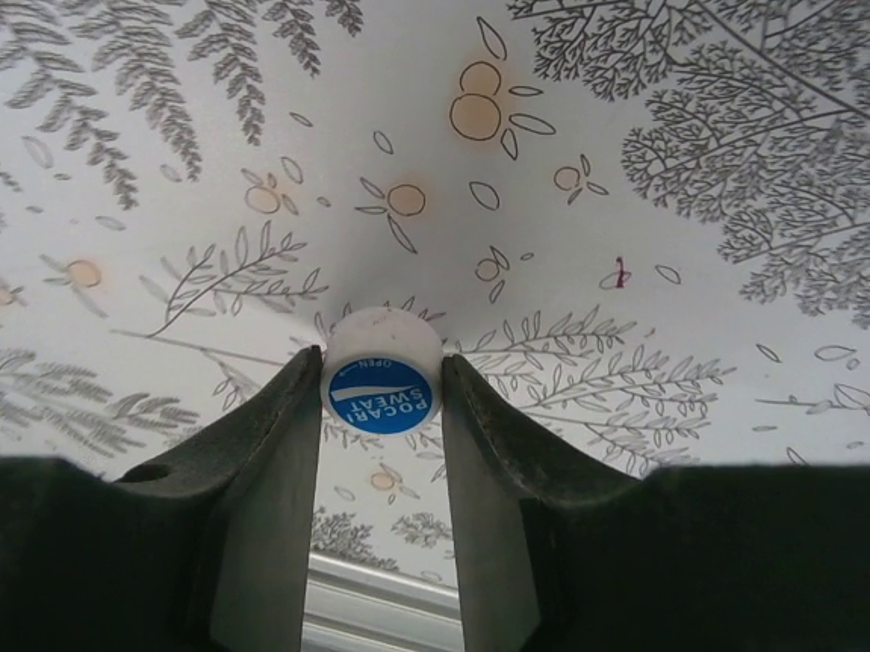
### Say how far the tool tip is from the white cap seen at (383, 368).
1.7 centimeters.

